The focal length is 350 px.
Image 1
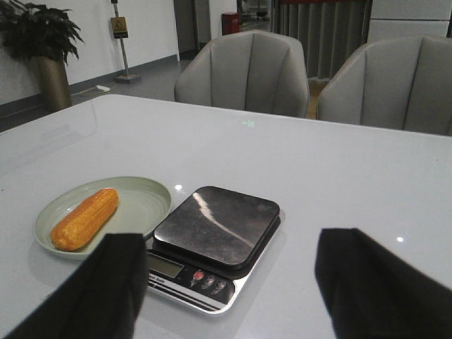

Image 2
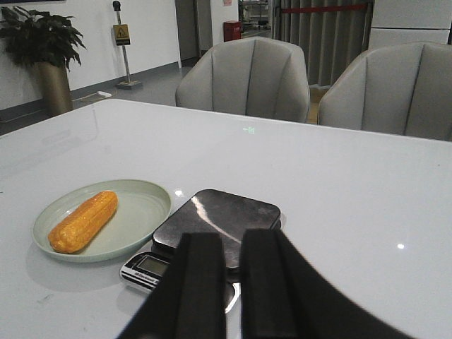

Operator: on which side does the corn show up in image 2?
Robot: left
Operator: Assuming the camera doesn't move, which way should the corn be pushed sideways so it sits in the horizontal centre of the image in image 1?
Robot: right
